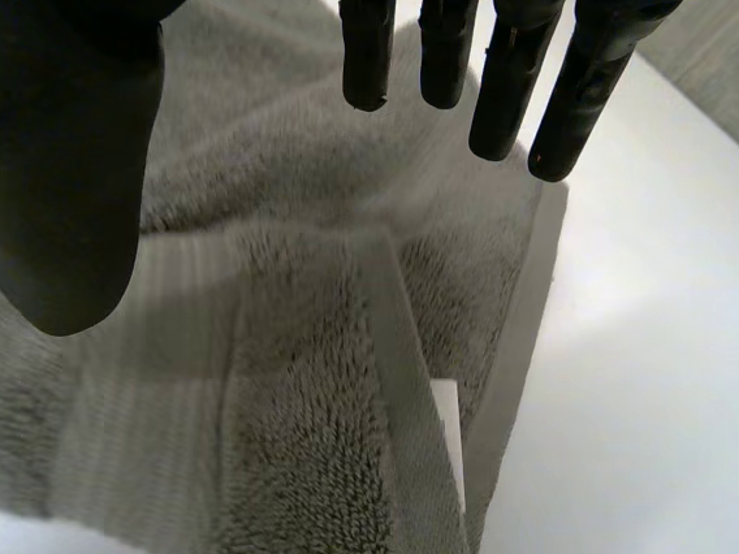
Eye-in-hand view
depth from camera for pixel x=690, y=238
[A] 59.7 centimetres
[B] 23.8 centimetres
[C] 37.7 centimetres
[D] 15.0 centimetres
[C]

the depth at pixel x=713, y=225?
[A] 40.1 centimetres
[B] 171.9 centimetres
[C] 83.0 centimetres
[A]

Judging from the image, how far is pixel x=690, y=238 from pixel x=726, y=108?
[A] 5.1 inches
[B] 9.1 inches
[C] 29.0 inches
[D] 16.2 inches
[B]

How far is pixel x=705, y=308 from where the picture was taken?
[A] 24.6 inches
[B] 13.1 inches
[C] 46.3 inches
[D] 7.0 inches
[B]

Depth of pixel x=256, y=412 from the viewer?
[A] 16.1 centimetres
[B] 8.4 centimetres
[A]

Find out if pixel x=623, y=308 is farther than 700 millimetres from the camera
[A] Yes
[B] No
[B]

